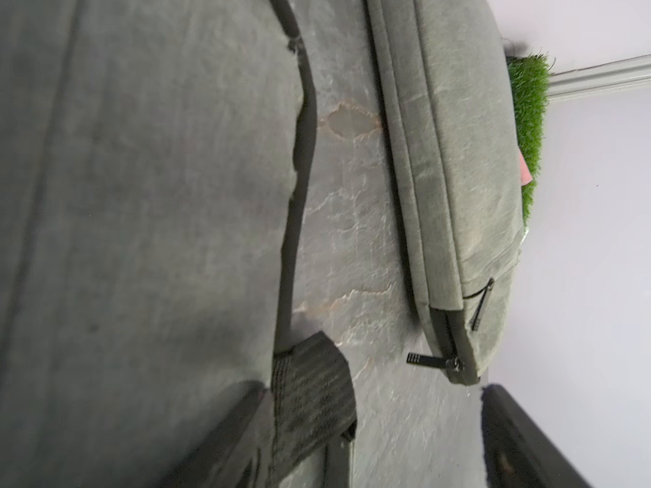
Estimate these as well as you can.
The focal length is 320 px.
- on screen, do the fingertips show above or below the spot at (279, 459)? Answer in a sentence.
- In the photo, the fingertips are above the spot at (279, 459).
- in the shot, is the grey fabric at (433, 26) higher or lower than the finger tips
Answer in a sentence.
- The grey fabric at (433, 26) is higher in the shot.
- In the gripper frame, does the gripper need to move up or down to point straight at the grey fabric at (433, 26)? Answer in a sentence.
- Move the gripper up.
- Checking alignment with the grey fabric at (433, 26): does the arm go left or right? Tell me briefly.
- Right for the grey fabric at (433, 26).
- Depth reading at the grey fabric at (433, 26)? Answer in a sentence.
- I'd estimate 17.6 cm.
